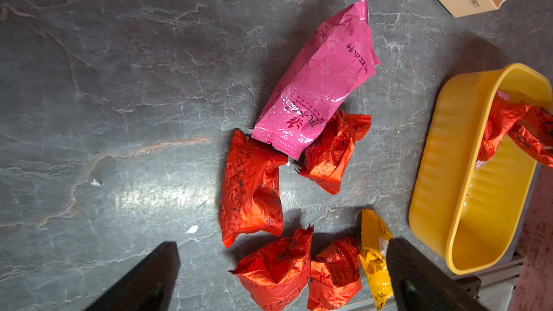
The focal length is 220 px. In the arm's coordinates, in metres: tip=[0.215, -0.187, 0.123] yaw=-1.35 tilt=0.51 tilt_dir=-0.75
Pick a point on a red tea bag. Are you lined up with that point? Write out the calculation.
Red tea bag: pixel (529, 131)
Going straight down, the gripper lands at: (236, 173)
Offset right in the picture ≈ 0.302 m
Offset up in the picture ≈ 0.015 m
Picture right, in the arm's axes = (cos(yaw), sin(yaw)) = (cos(-1.35), sin(-1.35)) = (0.219, -0.976)
Picture up, in the arm's axes = (-sin(yaw), cos(yaw)) = (0.976, 0.219)
Move = offset right · picture right + offset up · picture up = 0.302 · (0.219, -0.976) + 0.015 · (0.976, 0.219) = (0.081, -0.291) m
Target = tip + move = (0.215, -0.187) + (0.081, -0.291) = (0.296, -0.478) m
Length of the move = √(0.081² + (-0.291)²) = 0.302 m
Lined up (within 0.02 m)? 0.302 ≥ 0.02, so no
